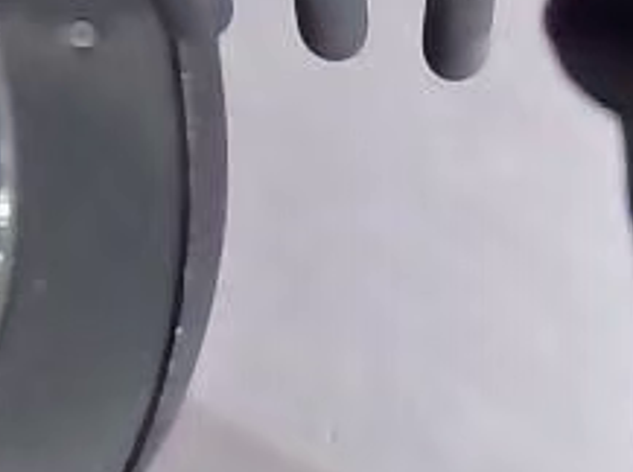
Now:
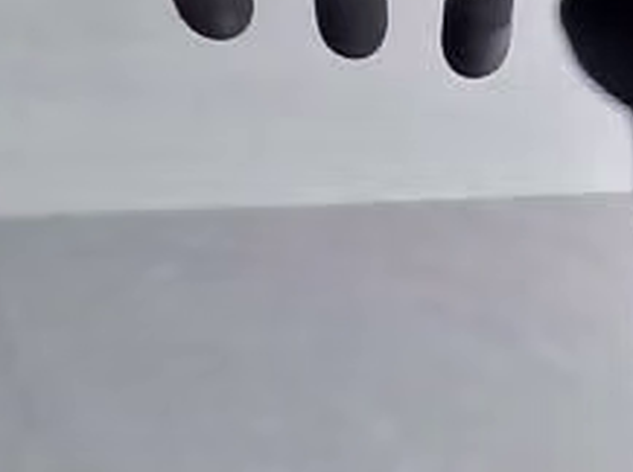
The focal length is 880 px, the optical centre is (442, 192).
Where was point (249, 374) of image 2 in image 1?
out of view
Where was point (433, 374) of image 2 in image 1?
hidden
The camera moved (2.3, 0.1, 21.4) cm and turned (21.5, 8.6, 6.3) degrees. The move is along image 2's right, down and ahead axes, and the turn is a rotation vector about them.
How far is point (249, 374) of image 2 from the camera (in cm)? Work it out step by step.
Same point in image 1: out of view, so can't triangulate
Estimated depth ≈ 81.9 cm
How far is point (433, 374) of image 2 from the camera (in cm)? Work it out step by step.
Same point in image 1: hidden, so can't triangulate
Estimated depth ≈ 80.6 cm
